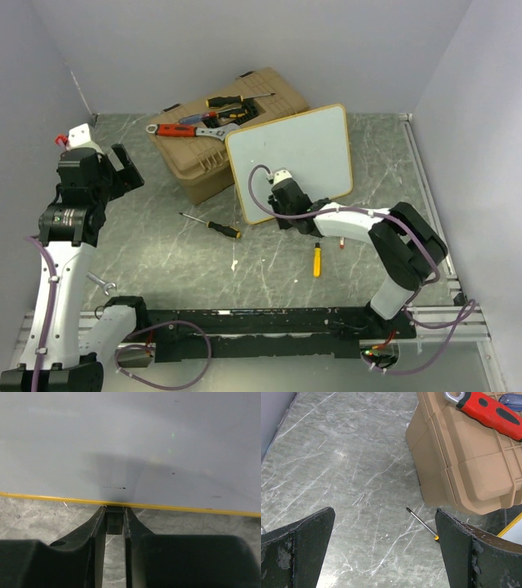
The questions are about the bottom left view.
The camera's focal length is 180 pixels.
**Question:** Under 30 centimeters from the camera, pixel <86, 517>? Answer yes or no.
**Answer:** yes

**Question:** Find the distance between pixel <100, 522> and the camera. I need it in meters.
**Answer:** 0.11 meters

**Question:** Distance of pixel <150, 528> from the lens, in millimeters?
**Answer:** 170 millimeters

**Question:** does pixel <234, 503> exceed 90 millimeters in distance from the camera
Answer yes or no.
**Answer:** yes

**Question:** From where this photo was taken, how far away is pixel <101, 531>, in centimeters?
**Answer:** 11 centimeters

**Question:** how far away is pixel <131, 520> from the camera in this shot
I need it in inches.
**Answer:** 4 inches

